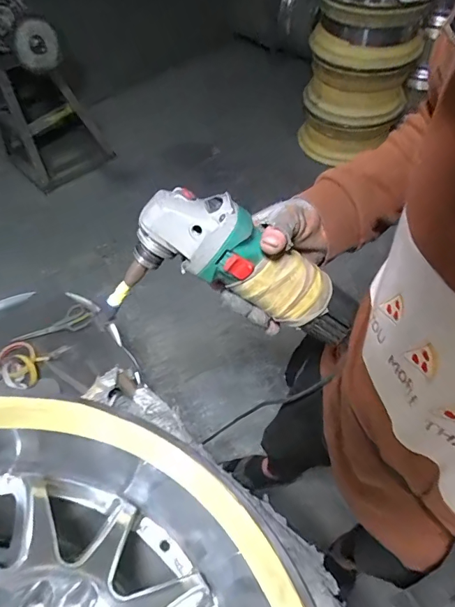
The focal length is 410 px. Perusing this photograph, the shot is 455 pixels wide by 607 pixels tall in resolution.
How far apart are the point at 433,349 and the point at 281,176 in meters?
1.627

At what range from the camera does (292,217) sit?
376 mm

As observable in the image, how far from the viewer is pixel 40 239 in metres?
1.726

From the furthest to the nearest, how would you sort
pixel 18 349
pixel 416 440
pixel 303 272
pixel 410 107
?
pixel 410 107, pixel 18 349, pixel 303 272, pixel 416 440

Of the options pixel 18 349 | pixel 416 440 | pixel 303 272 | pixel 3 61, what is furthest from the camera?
pixel 3 61

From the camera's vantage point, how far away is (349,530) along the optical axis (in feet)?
3.442

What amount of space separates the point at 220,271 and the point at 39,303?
83.4 cm

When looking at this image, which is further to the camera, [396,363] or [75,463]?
[75,463]

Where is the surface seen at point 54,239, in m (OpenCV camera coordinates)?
(-0.736, -0.272, 1.758)

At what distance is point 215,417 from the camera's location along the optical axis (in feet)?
4.115

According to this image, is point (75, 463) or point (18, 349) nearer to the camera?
point (75, 463)

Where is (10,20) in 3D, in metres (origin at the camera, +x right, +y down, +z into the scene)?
(-0.696, -0.907, 1.322)

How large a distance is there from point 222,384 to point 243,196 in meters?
0.825

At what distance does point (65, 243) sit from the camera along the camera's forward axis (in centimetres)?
179.6

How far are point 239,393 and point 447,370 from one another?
1063mm

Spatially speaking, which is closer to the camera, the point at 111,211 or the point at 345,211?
the point at 345,211

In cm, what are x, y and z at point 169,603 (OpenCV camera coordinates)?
(-5.4, 27.8, 38.3)

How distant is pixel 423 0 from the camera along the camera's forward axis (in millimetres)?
1387

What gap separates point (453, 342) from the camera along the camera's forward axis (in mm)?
256

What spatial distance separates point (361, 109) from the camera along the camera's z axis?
162.0 centimetres

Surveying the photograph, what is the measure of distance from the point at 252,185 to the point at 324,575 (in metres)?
1.503

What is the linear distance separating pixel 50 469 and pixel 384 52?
5.375 feet

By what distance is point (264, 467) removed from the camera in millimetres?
1084
